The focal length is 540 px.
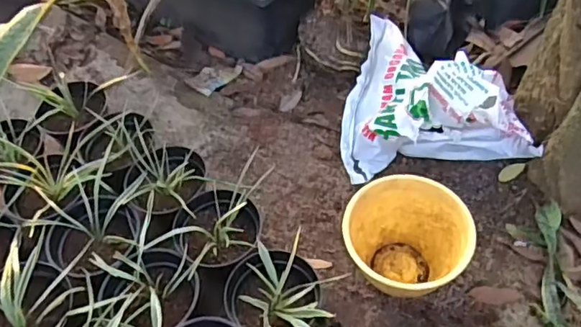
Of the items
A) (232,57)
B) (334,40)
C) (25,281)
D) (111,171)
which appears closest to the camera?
(25,281)

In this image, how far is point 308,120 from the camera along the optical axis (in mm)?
1057

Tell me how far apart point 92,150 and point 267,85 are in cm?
38.3

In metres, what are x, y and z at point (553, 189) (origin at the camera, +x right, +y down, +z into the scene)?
(0.415, 0.041, 0.849)

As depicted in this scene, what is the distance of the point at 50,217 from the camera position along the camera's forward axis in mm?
829

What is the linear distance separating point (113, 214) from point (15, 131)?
0.27m

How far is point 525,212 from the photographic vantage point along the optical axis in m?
0.88

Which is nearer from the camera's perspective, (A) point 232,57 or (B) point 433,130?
(B) point 433,130

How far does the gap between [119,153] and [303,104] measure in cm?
38.3

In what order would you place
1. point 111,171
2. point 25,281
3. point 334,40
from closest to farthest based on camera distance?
point 25,281
point 111,171
point 334,40

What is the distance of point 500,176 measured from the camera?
3.023 ft

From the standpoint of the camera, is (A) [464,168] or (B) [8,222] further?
(A) [464,168]

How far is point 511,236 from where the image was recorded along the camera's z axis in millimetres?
862

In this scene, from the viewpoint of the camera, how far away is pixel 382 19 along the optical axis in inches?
40.47

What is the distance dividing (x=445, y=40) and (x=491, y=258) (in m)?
0.47

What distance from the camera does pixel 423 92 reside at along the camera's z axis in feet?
2.88

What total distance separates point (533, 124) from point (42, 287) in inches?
31.53

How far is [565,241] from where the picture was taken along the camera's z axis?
0.83m

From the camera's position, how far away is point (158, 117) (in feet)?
3.53

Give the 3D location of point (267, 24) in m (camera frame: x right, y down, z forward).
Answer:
(-0.048, -0.286, 1.111)

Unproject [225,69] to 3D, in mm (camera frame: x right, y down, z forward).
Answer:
(-142, -204, 1169)

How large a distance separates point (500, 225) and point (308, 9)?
24.49 inches

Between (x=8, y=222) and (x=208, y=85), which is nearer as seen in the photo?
(x=8, y=222)
